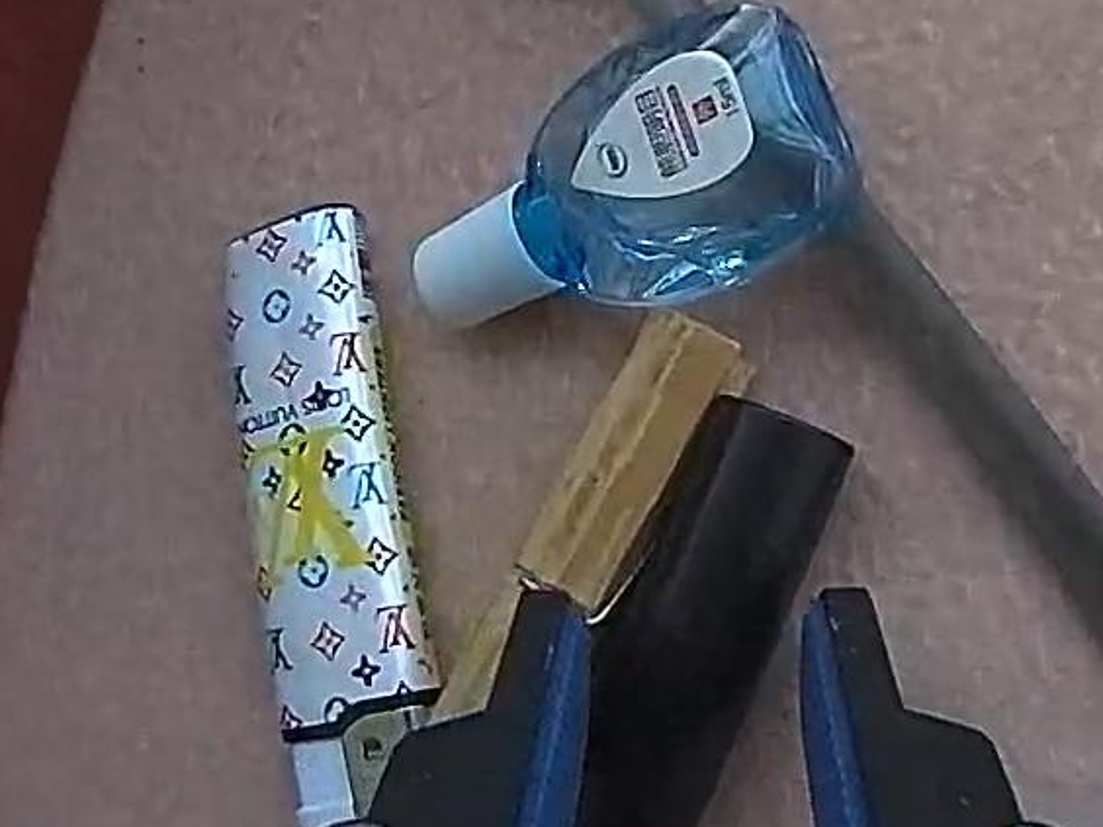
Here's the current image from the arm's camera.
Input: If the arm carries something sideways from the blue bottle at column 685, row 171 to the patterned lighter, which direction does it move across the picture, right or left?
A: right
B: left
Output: B
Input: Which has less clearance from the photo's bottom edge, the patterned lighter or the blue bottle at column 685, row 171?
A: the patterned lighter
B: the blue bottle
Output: A
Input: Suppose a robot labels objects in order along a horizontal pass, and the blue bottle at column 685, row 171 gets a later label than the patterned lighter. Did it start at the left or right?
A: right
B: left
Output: B
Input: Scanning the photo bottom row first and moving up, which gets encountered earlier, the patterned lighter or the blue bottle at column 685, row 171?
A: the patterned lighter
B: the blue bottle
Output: A
